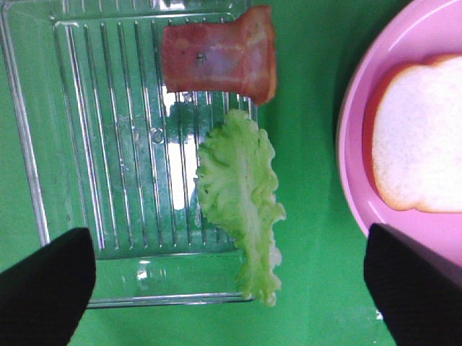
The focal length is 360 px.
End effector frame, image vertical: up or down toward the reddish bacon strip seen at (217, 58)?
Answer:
up
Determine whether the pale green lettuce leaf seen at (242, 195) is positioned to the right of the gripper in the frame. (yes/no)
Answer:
yes
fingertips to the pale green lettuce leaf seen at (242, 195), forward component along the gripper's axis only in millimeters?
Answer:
approximately 118 mm
